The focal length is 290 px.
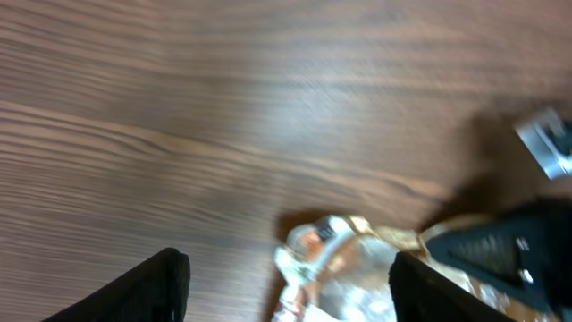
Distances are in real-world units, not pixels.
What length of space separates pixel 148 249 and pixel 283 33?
0.189m

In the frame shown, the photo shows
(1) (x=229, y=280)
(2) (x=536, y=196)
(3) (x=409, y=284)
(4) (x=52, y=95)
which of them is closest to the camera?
(3) (x=409, y=284)

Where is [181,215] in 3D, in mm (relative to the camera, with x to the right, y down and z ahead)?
(-79, 40, 219)

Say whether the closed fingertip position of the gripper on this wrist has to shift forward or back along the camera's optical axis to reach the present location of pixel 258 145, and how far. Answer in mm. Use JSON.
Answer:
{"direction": "forward", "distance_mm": 123}

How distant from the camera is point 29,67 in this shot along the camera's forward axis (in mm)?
189

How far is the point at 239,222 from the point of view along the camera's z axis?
226mm

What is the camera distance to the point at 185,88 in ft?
0.671

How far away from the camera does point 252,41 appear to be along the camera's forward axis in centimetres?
20.6

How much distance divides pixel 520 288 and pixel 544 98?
161 millimetres

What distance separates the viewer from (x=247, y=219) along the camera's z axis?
0.742 feet

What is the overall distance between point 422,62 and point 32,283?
1.106 feet

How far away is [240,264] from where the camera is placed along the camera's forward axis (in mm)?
231

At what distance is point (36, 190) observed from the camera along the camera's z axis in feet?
0.661

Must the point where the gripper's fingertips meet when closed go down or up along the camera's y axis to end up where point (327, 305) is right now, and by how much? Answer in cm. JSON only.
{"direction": "down", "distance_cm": 8.3}

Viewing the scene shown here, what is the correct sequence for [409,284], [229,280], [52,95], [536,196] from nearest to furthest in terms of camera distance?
1. [409,284]
2. [52,95]
3. [229,280]
4. [536,196]

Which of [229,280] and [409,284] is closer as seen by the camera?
[409,284]

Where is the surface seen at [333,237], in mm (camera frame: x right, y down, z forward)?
(36, 58, 224)

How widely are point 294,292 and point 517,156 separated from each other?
224 mm

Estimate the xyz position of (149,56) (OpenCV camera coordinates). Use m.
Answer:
(-0.094, -0.072, 0.198)

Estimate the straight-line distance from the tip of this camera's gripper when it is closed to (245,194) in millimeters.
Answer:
131

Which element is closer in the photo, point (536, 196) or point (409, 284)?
point (409, 284)

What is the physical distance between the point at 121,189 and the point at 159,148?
0.040 metres

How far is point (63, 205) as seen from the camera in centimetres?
20.6

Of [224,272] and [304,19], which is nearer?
[304,19]

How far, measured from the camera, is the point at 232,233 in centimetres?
22.6

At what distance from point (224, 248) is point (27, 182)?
0.475 feet

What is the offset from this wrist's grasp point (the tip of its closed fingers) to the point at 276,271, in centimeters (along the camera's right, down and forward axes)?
(-0.8, 5.6, 14.1)
